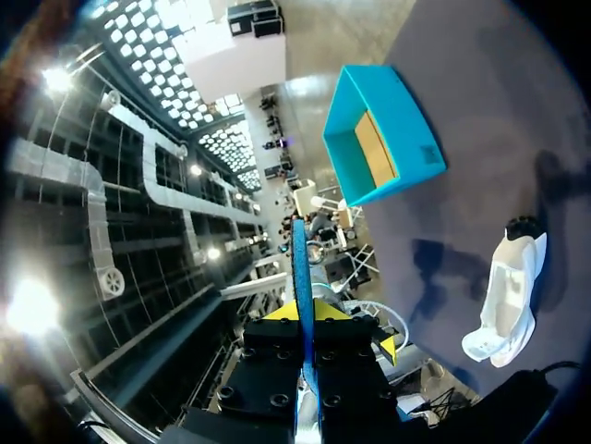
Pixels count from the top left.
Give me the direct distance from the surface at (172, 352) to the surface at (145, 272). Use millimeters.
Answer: Close to 2045 mm.
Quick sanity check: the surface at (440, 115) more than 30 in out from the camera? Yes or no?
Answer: no
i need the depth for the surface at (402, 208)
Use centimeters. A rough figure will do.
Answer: About 57 cm from the camera.
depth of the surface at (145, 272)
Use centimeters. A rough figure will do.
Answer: The camera is 344 cm from the surface at (145, 272).
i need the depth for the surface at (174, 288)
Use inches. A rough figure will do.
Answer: Maybe 172 in.
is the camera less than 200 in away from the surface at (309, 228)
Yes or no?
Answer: yes
